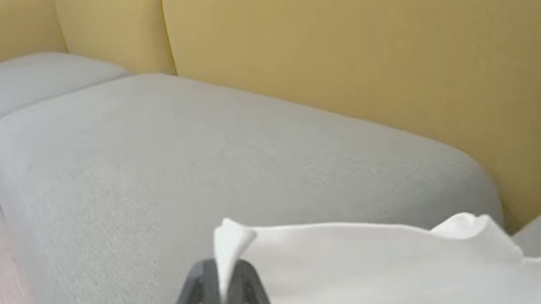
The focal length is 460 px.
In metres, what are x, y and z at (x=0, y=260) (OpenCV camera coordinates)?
(-0.742, 0.291, 1.171)

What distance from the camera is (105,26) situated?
1.781 meters

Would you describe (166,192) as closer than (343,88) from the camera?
Yes

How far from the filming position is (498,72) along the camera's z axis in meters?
0.648

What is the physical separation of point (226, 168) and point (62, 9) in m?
1.949

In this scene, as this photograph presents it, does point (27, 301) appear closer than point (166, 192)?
No

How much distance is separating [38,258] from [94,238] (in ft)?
0.420

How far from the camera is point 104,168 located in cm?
70.0

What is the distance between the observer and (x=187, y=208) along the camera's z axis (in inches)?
21.43

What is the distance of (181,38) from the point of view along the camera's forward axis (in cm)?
135.7

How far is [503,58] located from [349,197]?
0.277 metres

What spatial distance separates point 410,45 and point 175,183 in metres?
0.405

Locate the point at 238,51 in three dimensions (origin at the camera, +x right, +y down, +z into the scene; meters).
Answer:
(-0.078, -0.229, 1.134)

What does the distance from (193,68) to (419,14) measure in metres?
0.762

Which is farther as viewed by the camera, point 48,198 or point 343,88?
point 343,88

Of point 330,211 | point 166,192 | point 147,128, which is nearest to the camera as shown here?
point 330,211

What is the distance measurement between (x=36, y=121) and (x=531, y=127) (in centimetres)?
95.9

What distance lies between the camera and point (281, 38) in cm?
98.8

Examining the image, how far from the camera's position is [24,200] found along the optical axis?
71.2 cm

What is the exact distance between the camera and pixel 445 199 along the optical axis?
1.878 ft

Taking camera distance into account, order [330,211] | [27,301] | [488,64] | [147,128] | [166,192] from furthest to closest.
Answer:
[27,301]
[147,128]
[488,64]
[166,192]
[330,211]

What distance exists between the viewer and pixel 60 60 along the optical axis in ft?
6.265

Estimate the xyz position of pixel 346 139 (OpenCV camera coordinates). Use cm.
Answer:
(10.6, -1.5, 68.7)
